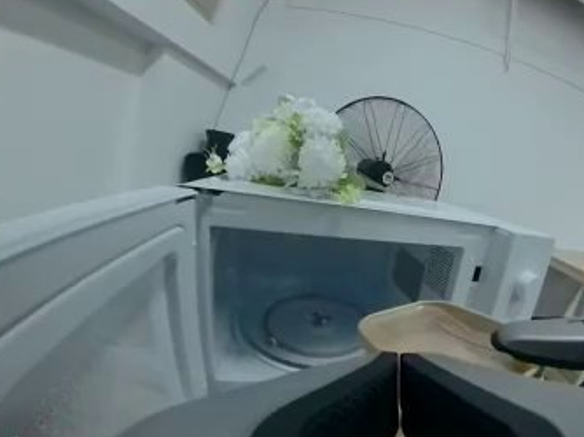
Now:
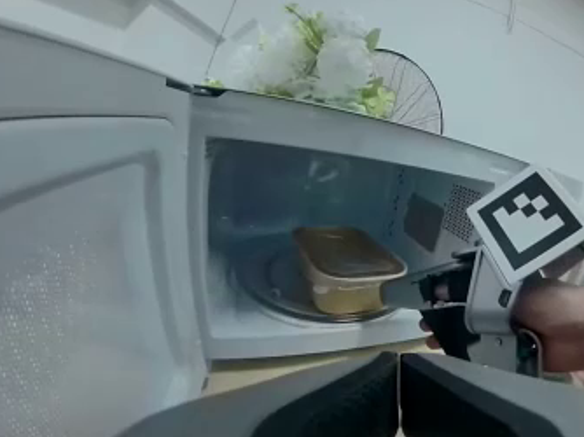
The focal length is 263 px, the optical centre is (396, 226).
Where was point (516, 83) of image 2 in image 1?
[514, 120]
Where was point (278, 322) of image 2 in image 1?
[275, 368]
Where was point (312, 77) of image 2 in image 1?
[296, 170]
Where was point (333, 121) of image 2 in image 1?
[314, 210]
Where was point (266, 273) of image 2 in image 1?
[264, 324]
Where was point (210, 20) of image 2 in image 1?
[222, 67]
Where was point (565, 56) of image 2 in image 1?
[561, 91]
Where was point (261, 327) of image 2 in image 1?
[259, 372]
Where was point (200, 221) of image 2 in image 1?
[208, 291]
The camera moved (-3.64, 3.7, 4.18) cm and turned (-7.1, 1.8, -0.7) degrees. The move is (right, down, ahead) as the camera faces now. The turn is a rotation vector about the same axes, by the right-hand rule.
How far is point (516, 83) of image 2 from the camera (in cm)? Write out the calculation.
In image 1: (514, 120)
Lens distortion: too large to triangulate
Depth by eye ~ 171.5 cm
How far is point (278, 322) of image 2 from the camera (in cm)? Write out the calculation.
In image 1: (275, 368)
Lens distortion: too large to triangulate
Depth by eye ~ 25.5 cm
